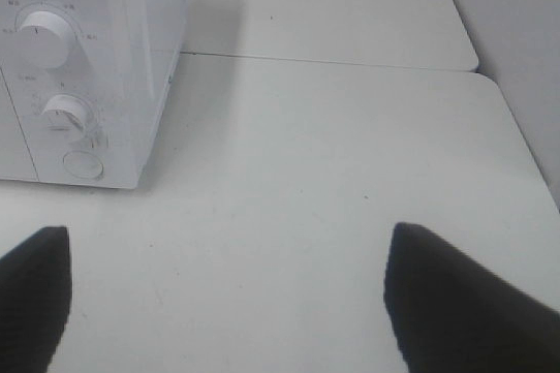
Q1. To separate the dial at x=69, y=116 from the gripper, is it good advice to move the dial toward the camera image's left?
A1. Yes.

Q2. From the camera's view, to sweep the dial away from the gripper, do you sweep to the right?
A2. No.

